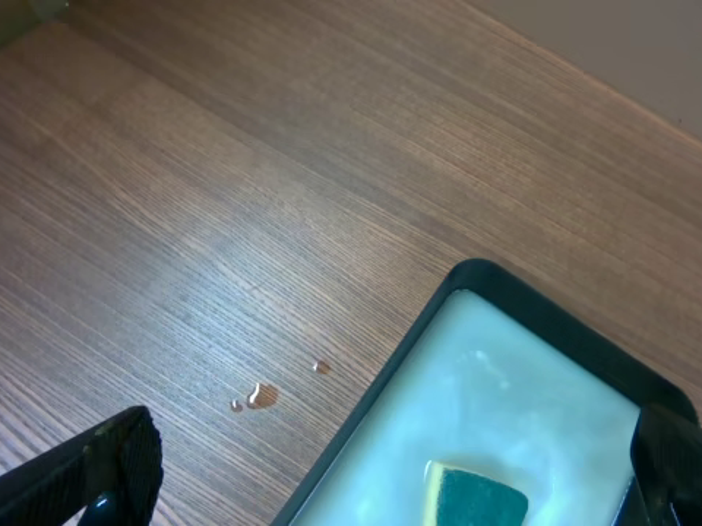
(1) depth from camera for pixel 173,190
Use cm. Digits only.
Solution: 37.0
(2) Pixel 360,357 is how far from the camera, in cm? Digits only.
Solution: 32.5
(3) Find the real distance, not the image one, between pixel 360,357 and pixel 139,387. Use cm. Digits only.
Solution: 14.0
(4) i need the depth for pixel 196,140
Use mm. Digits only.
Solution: 390
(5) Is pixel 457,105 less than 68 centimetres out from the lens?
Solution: Yes.
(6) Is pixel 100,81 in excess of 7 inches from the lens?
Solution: Yes.
